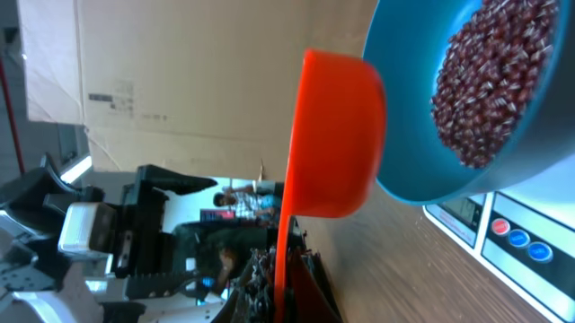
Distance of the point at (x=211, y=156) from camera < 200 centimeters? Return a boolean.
True
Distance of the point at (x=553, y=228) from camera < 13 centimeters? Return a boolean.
False
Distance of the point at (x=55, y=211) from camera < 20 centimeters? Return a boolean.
False
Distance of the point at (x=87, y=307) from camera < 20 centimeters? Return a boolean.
False
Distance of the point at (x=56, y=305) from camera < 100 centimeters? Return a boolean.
True
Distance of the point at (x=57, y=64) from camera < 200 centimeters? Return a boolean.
True
